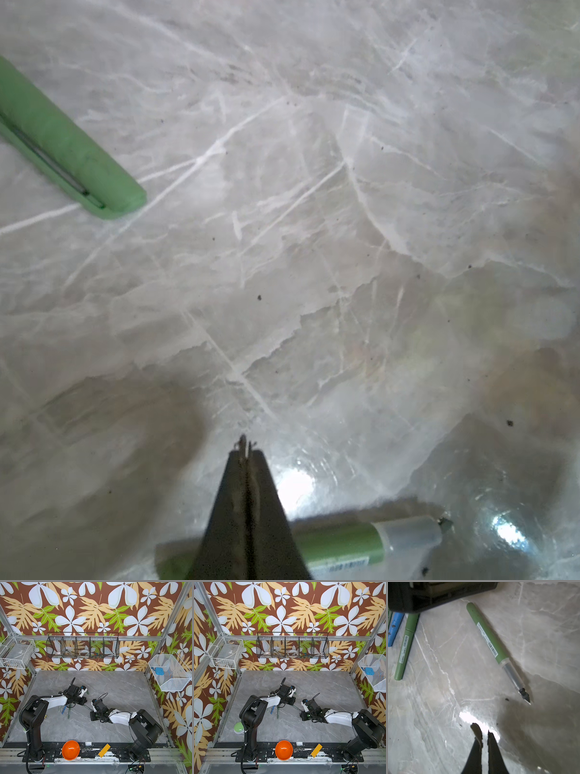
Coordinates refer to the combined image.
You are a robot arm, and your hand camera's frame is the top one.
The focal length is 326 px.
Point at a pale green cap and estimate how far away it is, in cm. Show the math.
Position in the image: (56, 138)
Endpoints: (28, 161), (70, 117)
Size in pixels = √((70 - 28)² + (161 - 117)²) = 61 px
Real size ≈ 1.9 cm
Depth = focal length × real size / size in pixels = 326 × 1.9 / 61 = 10.2 cm
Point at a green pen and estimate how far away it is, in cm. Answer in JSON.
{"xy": [360, 545], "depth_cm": 11.9}
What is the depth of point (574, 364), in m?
0.196
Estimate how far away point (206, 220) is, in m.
0.126
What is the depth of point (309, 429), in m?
0.129
